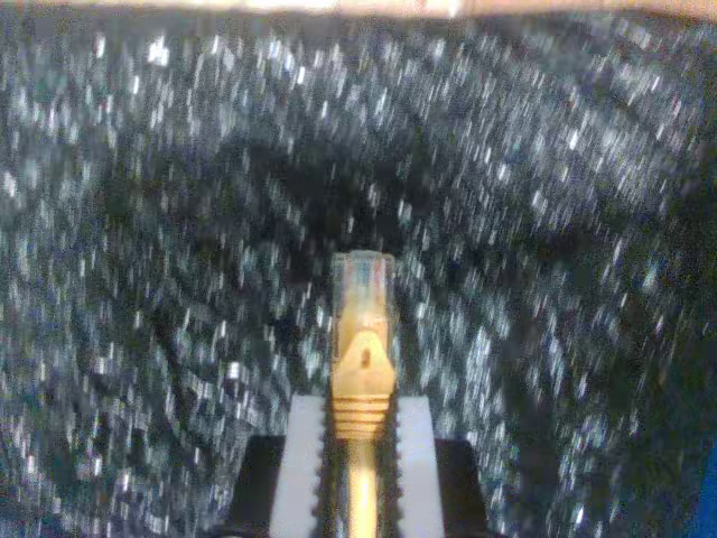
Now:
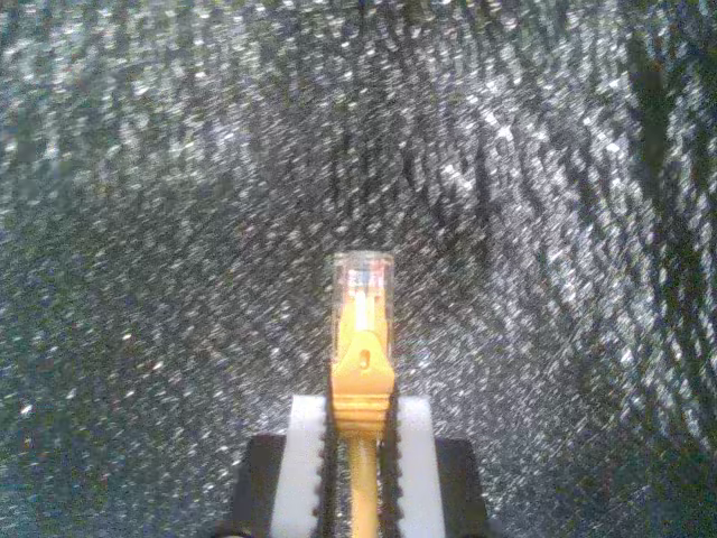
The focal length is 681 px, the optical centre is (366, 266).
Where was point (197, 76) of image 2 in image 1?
out of view
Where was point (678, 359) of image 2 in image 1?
out of view
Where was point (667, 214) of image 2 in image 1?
out of view
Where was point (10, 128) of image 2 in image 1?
out of view
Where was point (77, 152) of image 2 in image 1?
out of view
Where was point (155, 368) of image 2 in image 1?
out of view
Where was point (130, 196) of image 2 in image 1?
out of view
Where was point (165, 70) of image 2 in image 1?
out of view
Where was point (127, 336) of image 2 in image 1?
out of view
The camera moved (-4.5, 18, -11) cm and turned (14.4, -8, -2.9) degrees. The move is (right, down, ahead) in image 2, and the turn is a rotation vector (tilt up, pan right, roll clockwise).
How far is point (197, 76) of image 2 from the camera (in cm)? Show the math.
Match in image 1: out of view, so can't triangulate
Depth: about 28.0 cm
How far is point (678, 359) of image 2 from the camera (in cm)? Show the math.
Match in image 1: out of view, so can't triangulate
Depth: about 30.7 cm
